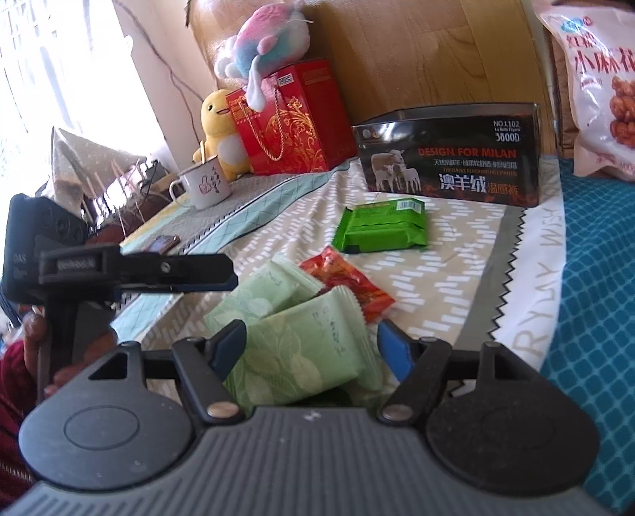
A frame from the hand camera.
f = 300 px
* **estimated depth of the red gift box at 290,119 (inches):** 18.5
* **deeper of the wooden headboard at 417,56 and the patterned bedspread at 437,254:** wooden headboard
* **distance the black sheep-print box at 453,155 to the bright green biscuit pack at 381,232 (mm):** 108
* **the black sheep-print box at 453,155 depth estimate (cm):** 24.0
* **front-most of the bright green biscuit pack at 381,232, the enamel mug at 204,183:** bright green biscuit pack
